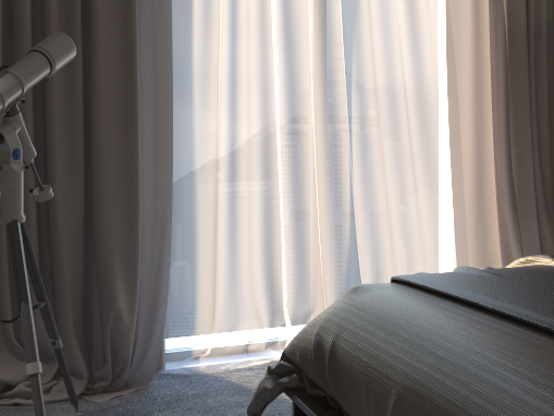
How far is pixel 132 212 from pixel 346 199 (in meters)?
1.07

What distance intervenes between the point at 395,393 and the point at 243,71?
7.86 feet

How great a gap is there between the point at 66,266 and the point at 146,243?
14.1 inches

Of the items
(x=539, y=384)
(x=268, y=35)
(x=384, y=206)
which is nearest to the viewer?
(x=539, y=384)

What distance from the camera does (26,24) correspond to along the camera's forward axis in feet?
12.6

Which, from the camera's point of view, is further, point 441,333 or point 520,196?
point 520,196

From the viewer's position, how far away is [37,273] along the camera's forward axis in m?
3.45

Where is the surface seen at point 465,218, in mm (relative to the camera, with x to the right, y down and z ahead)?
(961, 54, 4846)

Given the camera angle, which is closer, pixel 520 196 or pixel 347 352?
pixel 347 352

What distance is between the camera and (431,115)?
475 centimetres

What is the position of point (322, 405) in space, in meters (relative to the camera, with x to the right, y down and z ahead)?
(0.13, 0.56, 2.75)

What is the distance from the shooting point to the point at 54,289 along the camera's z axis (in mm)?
3907

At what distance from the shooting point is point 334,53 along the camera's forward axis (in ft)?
14.7

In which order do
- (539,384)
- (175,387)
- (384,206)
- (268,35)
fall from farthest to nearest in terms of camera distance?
1. (384,206)
2. (268,35)
3. (175,387)
4. (539,384)

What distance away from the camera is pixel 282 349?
14.6ft

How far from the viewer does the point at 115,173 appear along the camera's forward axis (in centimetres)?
398

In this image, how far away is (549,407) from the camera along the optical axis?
1.70m

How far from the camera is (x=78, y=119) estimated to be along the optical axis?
395 cm

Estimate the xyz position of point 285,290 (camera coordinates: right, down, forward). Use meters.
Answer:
(0.04, 0.37, 4.43)

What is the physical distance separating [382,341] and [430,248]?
248cm

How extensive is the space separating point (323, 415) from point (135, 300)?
1514 millimetres

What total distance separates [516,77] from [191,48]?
1.75m
